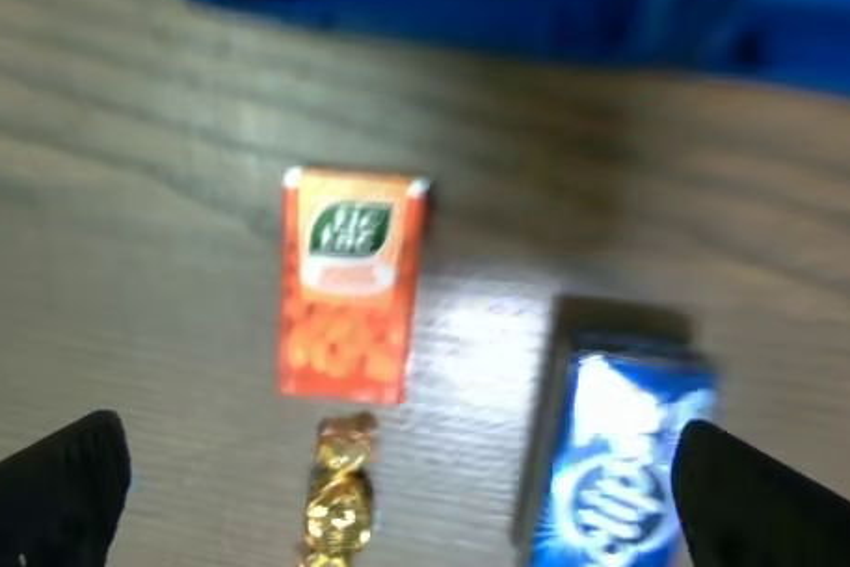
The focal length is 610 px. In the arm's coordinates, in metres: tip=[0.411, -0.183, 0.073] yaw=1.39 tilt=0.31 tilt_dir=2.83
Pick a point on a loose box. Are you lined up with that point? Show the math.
Loose box: pixel (346, 285)
Spot straight below the gripper: (394, 320)
Error right in the picture ≈ -0.013 m
Error up in the picture ≈ 0.010 m
Picture right, in the arm's axes = (cos(yaw), sin(yaw)) = (cos(1.39), sin(1.39)) = (0.180, 0.984)
Picture up, in the arm's axes = (-sin(yaw), cos(yaw)) = (-0.984, 0.180)
Move = error right × picture right + error up × picture up = -0.013 × (0.180, 0.984) + 0.010 × (-0.984, 0.180) = (-0.012, -0.011) m
Target = tip + move = (0.411, -0.183) + (-0.012, -0.011) = (0.399, -0.194) m
Distance to move = √((-0.012)² + (-0.011)²) = 0.016 m
Lined up (within 0.02 m)? 0.016 < 0.02, so yes
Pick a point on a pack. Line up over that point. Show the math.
Pack: pixel (605, 454)
Spot straight below the gripper: (394, 320)
Error right in the picture ≈ 0.055 m
Error up in the picture ≈ -0.031 m
Picture right, in the arm's axes = (cos(yaw), sin(yaw)) = (cos(1.39), sin(1.39)) = (0.180, 0.984)
Picture up, in the arm's axes = (-sin(yaw), cos(yaw)) = (-0.984, 0.180)
Move = error right × picture right + error up × picture up = 0.055 × (0.180, 0.984) + (-0.031) × (-0.984, 0.180) = (0.040, 0.049) m
Target = tip + move = (0.411, -0.183) + (0.040, 0.049) = (0.451, -0.134) m
Distance to move = √(0.040² + 0.049²) = 0.063 m
Lined up before the move (within 0.02 m)? 0.063 ≥ 0.02, so no
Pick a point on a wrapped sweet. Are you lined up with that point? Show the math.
Wrapped sweet: pixel (339, 497)
Spot straight below the gripper: (394, 320)
Error right in the picture ≈ -0.017 m
Error up in the picture ≈ -0.059 m
Picture right, in the arm's axes = (cos(yaw), sin(yaw)) = (cos(1.39), sin(1.39)) = (0.180, 0.984)
Picture up, in the arm's axes = (-sin(yaw), cos(yaw)) = (-0.984, 0.180)
Move = error right × picture right + error up × picture up = -0.017 × (0.180, 0.984) + (-0.059) × (-0.984, 0.180) = (0.055, -0.027) m
Target = tip + move = (0.411, -0.183) + (0.055, -0.027) = (0.466, -0.210) m
Distance to move = √(0.055² + (-0.027)²) = 0.061 m
Lined up (within 0.02 m)? 0.061 ≥ 0.02, so no
